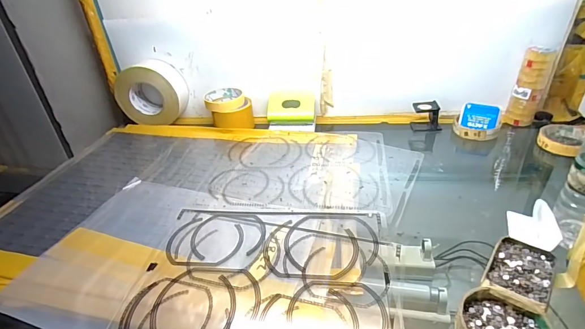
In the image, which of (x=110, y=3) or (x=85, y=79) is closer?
(x=110, y=3)

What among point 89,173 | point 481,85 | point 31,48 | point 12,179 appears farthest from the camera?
point 12,179

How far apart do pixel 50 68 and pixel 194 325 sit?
831 mm

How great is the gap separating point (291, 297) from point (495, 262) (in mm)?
242

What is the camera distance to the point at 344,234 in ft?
1.519

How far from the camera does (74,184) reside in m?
0.610

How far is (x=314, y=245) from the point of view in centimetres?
44.9

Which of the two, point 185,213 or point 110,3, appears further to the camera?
point 110,3

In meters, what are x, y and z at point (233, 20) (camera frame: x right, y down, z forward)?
(-0.124, -0.304, 0.734)

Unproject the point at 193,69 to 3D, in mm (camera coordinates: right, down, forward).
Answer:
(-221, -211, 777)

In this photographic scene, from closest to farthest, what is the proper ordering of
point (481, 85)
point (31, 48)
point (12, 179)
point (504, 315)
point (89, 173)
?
point (504, 315) → point (89, 173) → point (481, 85) → point (31, 48) → point (12, 179)

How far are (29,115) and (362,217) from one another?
1.149 meters

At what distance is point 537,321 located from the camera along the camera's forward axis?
34.2cm

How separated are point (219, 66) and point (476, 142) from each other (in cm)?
55.7

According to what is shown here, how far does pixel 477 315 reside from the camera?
35.5 cm

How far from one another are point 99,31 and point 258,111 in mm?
369

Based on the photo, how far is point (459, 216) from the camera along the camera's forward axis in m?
0.750

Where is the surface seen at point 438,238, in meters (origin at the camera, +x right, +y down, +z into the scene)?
(0.295, 0.149, 0.706)

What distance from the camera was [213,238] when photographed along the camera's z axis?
475 millimetres

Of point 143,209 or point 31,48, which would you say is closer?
point 143,209

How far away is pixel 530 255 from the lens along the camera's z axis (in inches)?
16.39

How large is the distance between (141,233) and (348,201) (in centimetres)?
30.0

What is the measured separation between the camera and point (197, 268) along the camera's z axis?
1.413 ft
